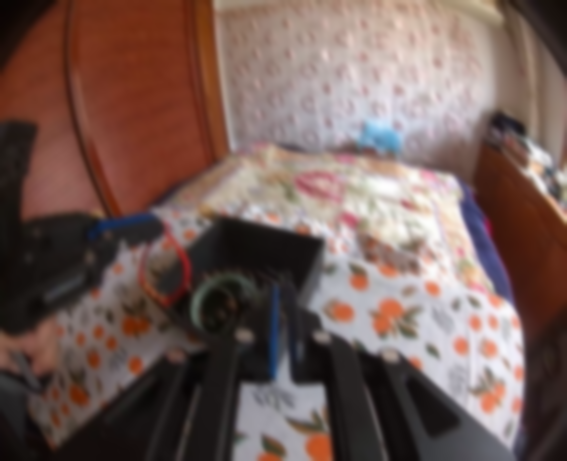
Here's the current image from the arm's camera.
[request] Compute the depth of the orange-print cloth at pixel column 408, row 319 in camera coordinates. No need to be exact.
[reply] 188 millimeters.
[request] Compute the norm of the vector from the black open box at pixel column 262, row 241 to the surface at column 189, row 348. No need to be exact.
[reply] 139 millimeters.
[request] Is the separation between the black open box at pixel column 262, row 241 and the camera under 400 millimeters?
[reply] Yes.
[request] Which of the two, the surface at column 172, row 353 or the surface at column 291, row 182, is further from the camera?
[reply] The surface at column 291, row 182.
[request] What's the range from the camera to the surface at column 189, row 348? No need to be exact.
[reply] 185 millimeters.
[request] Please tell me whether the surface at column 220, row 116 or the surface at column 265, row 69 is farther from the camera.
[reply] The surface at column 220, row 116.
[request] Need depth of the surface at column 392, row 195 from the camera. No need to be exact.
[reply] 885 millimeters.
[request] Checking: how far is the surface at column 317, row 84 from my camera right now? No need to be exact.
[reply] 1504 millimeters.
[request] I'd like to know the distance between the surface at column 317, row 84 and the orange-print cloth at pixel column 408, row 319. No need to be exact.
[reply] 1928 millimeters.
